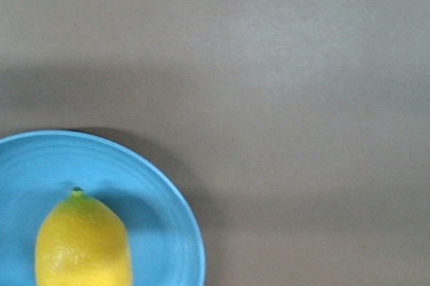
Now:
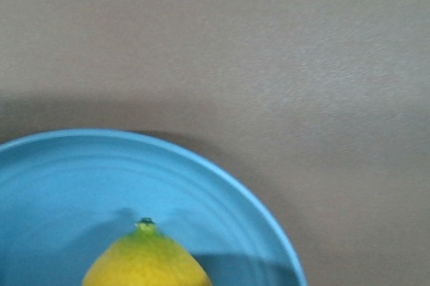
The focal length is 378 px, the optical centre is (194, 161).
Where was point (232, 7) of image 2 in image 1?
[147, 40]
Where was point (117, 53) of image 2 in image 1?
[69, 74]
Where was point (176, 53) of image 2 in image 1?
[110, 73]
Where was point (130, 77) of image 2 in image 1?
[80, 90]
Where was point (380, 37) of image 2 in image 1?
[252, 58]
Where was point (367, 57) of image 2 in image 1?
[244, 73]
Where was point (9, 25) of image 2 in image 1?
out of view
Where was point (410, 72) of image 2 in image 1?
[274, 82]
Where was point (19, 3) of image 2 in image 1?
[0, 41]
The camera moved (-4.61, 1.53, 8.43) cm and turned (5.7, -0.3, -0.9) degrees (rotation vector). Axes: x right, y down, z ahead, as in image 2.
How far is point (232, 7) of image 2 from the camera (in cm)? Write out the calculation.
Same point in image 1: (147, 40)
Lens distortion: small
Without the rotation = (147, 40) rotated by (-5.7, 0.3, 0.9) degrees = (152, 80)
Shift in x = 152 − 232 = -80 px
Pixels from centre = 152 − 194 = -42 px
Depth = (focal length × move right − pixels from centre × move ahead) ÷ shift = (378 × (-4.61) − (-42) × 8.43) ÷ (-80) = (-1742.58 − (-354.06)) ÷ (-80) = -1388.52 ÷ (-80) = 17.4 cm
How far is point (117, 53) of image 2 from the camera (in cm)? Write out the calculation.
Same point in image 1: (69, 74)
Lens distortion: small
Without the rotation = (69, 74) rotated by (-5.7, 0.3, 0.9) degrees = (74, 111)
Shift in y = 111 − 53 = 58 px
Pixels from centre = 111 − 161 = -50 px
Depth = (focal length × move down − pixels from centre × move ahead) ÷ shift = (378 × 1.53 − (-50) × 8.43) ÷ 58 = (578.34 − (-421.5)) ÷ 58 = 999.84 ÷ 58 = 17.2 cm
